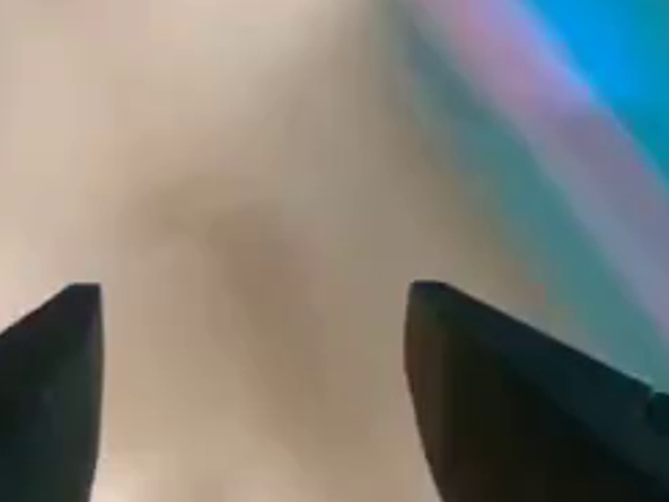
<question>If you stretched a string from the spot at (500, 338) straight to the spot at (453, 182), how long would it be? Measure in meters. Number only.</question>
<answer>0.162</answer>
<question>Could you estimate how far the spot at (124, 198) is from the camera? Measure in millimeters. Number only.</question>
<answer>240</answer>
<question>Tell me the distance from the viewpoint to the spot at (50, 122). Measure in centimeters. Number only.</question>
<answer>23.9</answer>
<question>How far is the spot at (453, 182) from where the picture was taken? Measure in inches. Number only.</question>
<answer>9.9</answer>
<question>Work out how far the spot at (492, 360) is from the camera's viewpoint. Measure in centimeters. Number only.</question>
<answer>8.7</answer>
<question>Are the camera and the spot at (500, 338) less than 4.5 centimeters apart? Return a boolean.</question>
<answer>False</answer>
